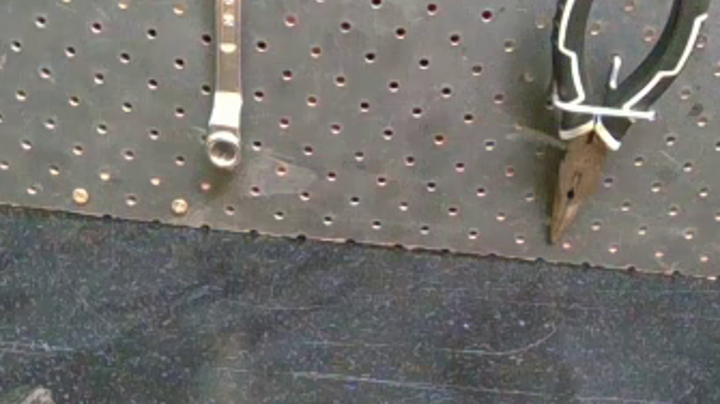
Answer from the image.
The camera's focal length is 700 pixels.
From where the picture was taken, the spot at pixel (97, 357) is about 30 cm away.
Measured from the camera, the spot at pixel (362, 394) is 29 cm away.
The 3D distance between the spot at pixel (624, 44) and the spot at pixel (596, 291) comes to 13 cm.
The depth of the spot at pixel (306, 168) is 36 cm.
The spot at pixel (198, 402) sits 28 cm from the camera.
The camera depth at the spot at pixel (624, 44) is 32 cm.
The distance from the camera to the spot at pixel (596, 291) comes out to 37 cm.
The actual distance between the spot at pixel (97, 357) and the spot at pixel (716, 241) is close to 32 cm.
